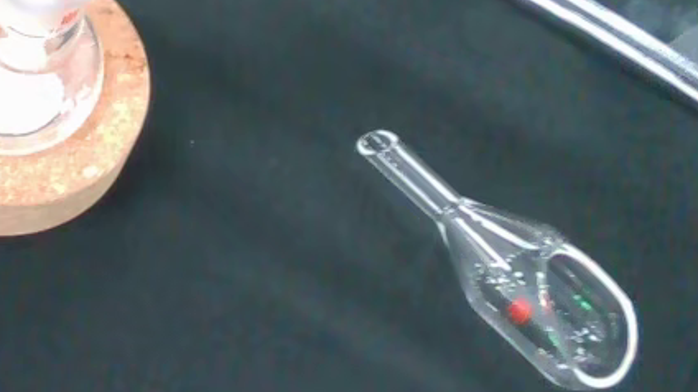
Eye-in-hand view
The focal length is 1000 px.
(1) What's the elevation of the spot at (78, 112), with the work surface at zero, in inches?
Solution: 1.2
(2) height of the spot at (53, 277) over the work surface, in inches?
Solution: 0.0
